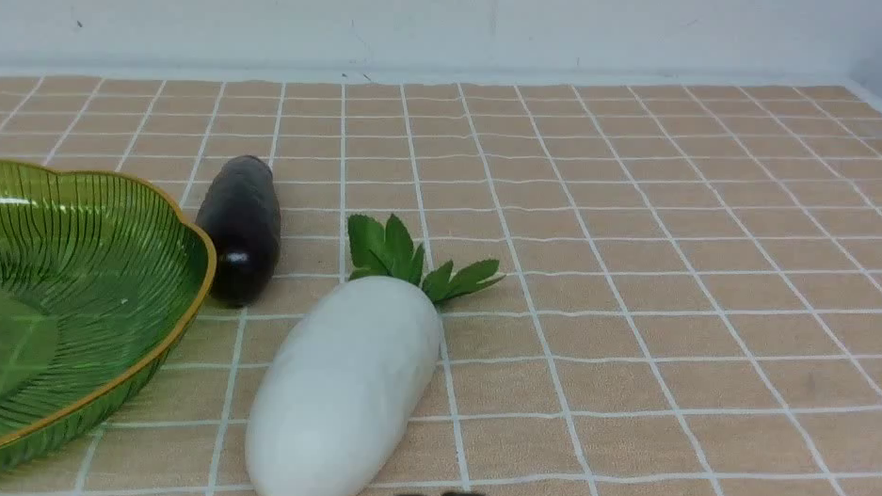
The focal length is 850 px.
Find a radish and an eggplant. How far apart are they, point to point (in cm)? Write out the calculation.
Radish: pixel (353, 364), depth ≈ 30.4 cm
Eggplant: pixel (240, 206), depth ≈ 41.6 cm
Gap in the image plane ≈ 9.5 cm
Depth gap = 41.6 - 30.4 = 11.2 cm
Distance = √(gap in the image plane² + depth gap²) = √(9.5² + 11.2²) = 14.7 cm
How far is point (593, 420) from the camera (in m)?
0.35
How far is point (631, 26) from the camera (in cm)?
67.6
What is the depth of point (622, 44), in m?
0.69
